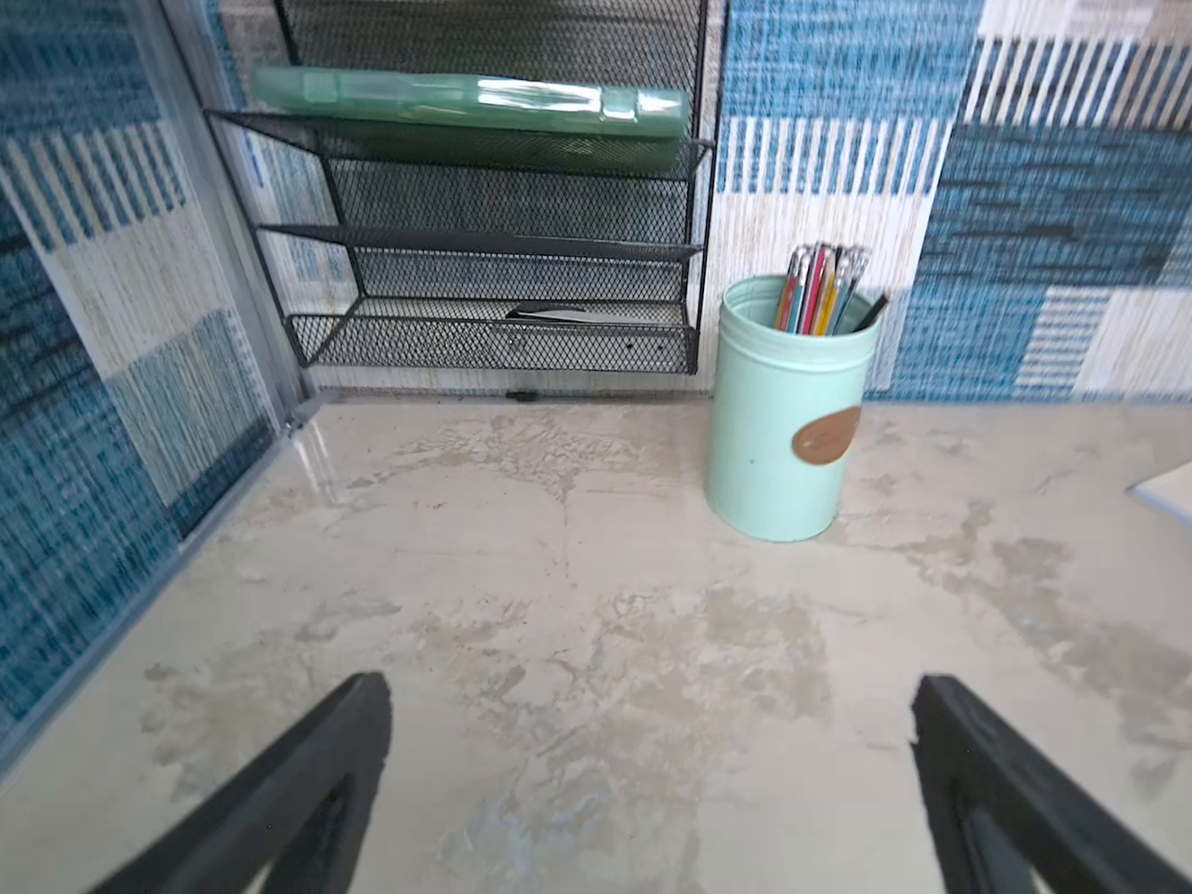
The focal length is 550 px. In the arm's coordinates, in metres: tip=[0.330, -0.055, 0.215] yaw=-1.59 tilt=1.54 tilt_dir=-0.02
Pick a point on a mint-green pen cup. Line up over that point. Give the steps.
Mint-green pen cup: pixel (785, 424)
Going straight down, the gripper lands: below the picture
Error right in the picture ≈ 0.086 m
Error up in the picture ≈ 0.242 m
Picture right, in the arm's axes = (cos(yaw), sin(yaw)) = (cos(-1.59), sin(-1.59)) = (-0.019, -1.000)
Picture up, in the arm's axes = (-sin(yaw), cos(yaw)) = (1.000, -0.019)
Move = error right × picture right + error up × picture up = 0.086 × (-0.019, -1.000) + 0.242 × (1.000, -0.019) = (0.240, -0.091) m
New position = tip + move = (0.330, -0.055) + (0.240, -0.091) = (0.570, -0.146) m
Distance to move = √(0.240² + (-0.091)²) = 0.257 m
Lined up to begin with (within 0.02 m)? 0.257 ≥ 0.02, so no
